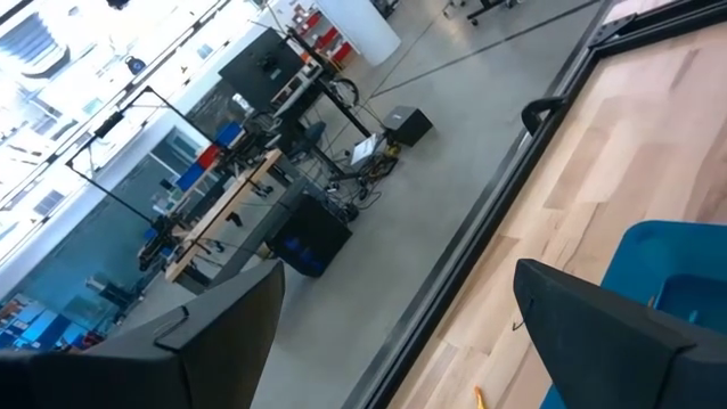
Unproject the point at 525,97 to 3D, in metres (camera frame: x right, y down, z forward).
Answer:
(1.146, -0.755, 2.589)

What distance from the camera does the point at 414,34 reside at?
209.32 inches

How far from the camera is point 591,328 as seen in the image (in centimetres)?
7.5

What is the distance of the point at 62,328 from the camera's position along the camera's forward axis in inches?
161.31

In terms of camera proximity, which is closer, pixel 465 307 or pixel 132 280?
pixel 465 307

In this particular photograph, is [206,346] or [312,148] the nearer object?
[206,346]

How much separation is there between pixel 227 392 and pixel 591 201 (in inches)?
19.87

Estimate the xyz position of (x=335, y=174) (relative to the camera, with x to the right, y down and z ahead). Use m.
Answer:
(-0.262, -0.280, 3.513)

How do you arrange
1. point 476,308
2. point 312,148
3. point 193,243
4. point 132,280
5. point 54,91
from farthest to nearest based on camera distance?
point 132,280
point 54,91
point 312,148
point 193,243
point 476,308

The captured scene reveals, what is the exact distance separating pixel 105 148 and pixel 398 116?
327.5 cm

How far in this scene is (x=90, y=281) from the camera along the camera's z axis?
13.690 ft

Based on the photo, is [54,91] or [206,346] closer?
[206,346]

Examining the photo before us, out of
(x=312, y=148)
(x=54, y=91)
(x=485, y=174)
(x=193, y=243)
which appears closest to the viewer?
(x=485, y=174)

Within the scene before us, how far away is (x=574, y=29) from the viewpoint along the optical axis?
273.8 centimetres

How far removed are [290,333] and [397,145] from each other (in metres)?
1.91

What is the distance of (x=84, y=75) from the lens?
3.96 meters

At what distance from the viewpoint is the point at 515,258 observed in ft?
1.61

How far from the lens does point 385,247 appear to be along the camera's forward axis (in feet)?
8.39

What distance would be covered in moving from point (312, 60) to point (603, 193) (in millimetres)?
3407

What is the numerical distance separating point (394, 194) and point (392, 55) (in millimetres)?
3042

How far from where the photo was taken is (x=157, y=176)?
4485mm

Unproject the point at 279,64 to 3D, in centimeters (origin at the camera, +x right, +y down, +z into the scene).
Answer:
(-72.0, -120.7, 319.1)

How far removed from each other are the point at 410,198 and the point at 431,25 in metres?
3.62
